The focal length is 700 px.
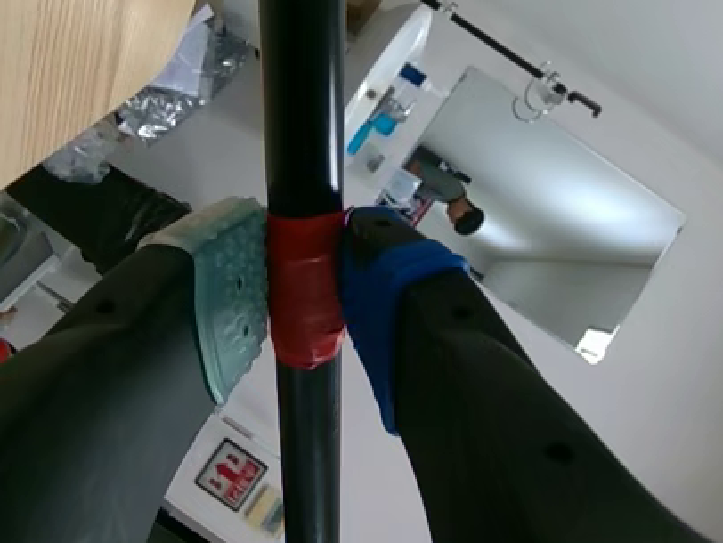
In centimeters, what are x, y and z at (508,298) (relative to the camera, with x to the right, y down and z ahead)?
(51.1, 8.9, 244.1)

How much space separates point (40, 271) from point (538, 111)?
5.618 feet

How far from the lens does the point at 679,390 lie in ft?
7.755

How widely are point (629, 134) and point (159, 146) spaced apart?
1.629 metres

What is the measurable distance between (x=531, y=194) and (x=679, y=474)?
1.053 meters

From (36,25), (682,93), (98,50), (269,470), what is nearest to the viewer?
(36,25)

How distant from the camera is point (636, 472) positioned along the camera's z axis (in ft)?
7.758

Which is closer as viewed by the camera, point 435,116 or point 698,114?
point 698,114

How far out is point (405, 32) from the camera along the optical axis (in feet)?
6.378

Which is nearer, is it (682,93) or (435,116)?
(682,93)

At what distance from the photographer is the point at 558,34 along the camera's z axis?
2.218 meters

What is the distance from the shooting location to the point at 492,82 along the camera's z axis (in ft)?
7.826

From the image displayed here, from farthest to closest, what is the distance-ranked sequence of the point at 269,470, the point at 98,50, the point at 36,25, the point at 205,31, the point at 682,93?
1. the point at 269,470
2. the point at 682,93
3. the point at 205,31
4. the point at 98,50
5. the point at 36,25

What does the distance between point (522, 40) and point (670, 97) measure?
1.735ft

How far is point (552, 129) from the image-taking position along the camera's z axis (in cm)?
239.9

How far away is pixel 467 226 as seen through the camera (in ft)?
7.879

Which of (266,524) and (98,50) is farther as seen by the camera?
(266,524)

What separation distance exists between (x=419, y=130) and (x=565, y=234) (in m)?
0.636

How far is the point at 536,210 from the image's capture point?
8.020 ft

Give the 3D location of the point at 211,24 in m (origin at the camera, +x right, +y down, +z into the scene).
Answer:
(-0.427, -0.701, 1.919)

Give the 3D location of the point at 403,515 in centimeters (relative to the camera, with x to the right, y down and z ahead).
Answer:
(14.1, 81.6, 242.2)

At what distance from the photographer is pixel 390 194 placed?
2335 millimetres

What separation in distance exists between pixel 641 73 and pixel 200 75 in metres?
1.352
